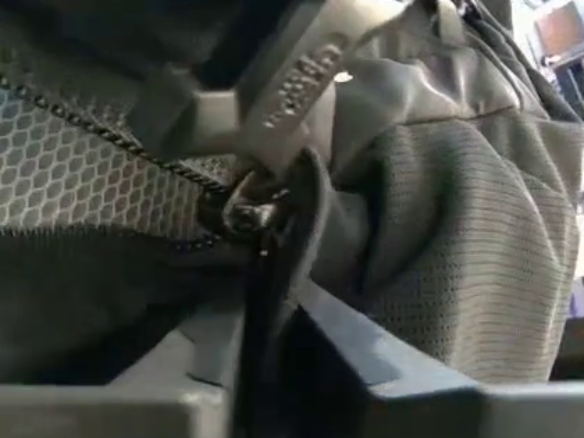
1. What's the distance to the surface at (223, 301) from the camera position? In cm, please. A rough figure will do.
9 cm.
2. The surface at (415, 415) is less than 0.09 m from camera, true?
Yes.
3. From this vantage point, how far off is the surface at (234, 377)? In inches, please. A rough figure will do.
3 in.
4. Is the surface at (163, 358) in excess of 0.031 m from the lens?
Yes.
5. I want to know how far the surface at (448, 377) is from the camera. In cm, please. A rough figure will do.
6 cm.
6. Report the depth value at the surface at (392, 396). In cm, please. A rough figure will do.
6 cm.
